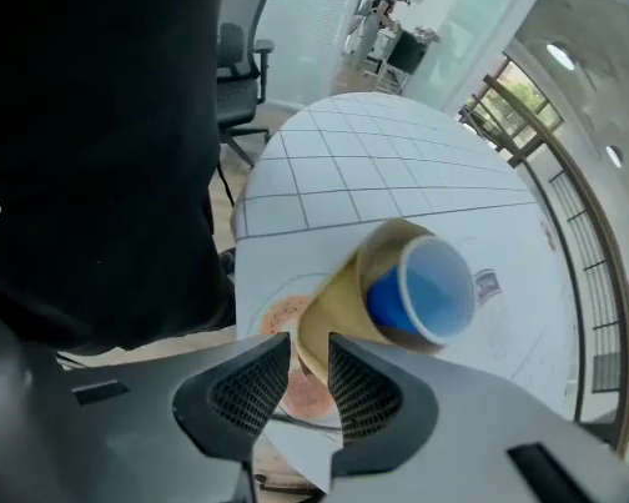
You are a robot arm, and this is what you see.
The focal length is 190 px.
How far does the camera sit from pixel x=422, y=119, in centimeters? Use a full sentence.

In camera coordinates, pixel x=422, y=119 has a depth of 41.4 centimeters.

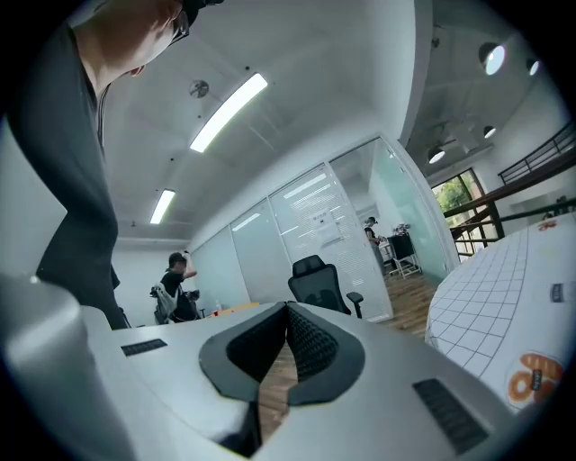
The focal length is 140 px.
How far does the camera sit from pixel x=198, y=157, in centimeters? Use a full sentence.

In camera coordinates, pixel x=198, y=157 has a depth of 210.5 centimeters.

